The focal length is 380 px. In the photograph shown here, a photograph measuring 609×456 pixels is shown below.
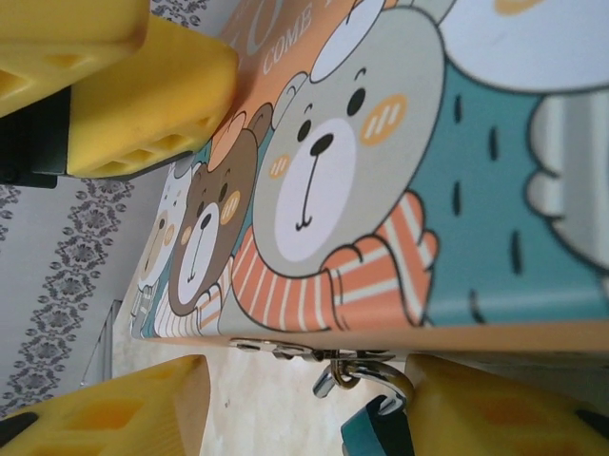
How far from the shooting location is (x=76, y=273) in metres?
0.582

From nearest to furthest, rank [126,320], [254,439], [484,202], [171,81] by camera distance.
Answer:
[484,202] < [171,81] < [254,439] < [126,320]

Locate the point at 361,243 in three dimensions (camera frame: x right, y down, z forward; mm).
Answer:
(7, 1, 44)

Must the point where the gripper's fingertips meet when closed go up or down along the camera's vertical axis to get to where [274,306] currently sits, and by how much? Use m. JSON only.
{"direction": "up", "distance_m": 0.024}

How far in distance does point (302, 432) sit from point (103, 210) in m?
0.530

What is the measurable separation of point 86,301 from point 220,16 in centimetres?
49.1

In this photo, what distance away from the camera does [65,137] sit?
0.385 feet

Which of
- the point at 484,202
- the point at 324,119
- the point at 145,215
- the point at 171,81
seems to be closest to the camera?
the point at 484,202

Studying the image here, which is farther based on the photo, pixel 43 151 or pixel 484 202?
pixel 43 151

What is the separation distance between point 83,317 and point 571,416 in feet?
2.269

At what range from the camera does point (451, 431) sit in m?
0.067

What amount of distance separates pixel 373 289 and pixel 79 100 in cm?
11.7

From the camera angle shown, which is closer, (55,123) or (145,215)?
(55,123)

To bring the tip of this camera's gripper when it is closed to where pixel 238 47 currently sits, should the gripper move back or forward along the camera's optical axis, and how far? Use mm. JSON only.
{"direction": "forward", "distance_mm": 32}

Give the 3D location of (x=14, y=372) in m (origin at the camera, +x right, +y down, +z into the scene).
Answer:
(-0.465, 0.226, 0.593)

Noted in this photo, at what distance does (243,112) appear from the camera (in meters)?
0.099

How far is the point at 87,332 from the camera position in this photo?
620 millimetres

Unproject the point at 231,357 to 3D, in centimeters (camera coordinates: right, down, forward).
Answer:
(-4.3, 7.4, 22.1)

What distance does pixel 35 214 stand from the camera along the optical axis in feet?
1.748

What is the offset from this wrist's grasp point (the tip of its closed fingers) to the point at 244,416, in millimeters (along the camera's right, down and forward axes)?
(-32, 59, 97)

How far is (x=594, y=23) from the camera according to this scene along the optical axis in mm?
30

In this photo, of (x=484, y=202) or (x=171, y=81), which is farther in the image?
(x=171, y=81)

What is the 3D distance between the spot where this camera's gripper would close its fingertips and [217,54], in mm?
87

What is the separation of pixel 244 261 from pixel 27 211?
1.961 ft

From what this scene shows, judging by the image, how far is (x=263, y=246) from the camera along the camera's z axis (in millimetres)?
65

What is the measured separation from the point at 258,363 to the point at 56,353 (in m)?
0.582

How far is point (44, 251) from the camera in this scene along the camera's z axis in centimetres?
55.3
